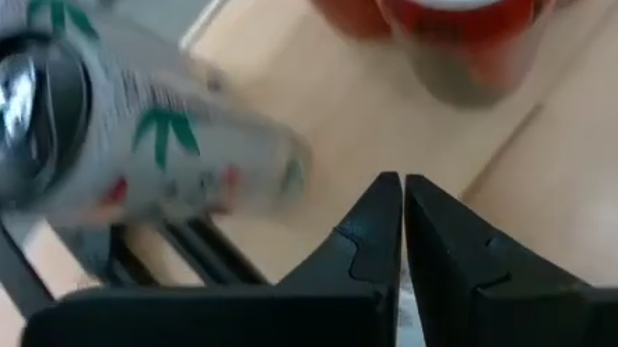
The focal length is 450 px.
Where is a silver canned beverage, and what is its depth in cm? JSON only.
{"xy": [87, 142], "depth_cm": 11.7}
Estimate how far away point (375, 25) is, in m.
0.24
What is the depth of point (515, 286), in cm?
5.8
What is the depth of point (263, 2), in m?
0.29
